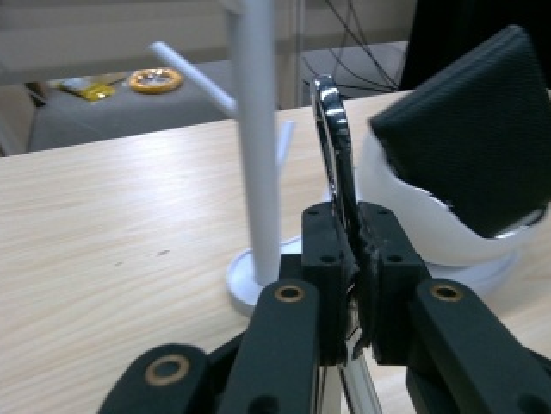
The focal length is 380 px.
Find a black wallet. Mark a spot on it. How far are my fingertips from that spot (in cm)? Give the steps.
Where the fingertips would meet: at (346, 232), depth ~ 11.4 cm
Black wallet: at (470, 133), depth ~ 22.2 cm
Forward = object depth - fingertip depth = 22.2 - 11.4 = 10.8 cm
Right of the fingertips ~ 8.3 cm
Down from the fingertips ~ -5.1 cm
Straight-line distance = sqrt(forward**2 + right**2 + down**2) = sqrt(10.8**2 + 8.3**2 + (-5.1)**2) = 14.5 cm
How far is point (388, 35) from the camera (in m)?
1.898
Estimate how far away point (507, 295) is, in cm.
27.9
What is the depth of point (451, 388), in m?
0.056
